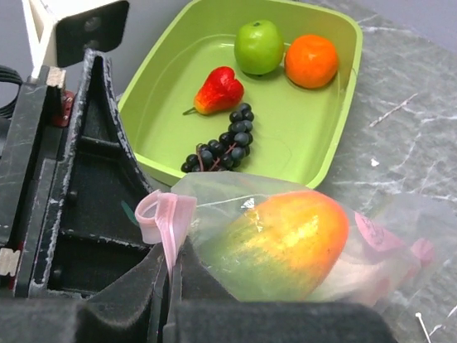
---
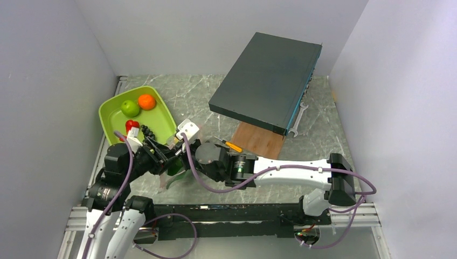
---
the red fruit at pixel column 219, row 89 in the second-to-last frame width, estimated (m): 0.059
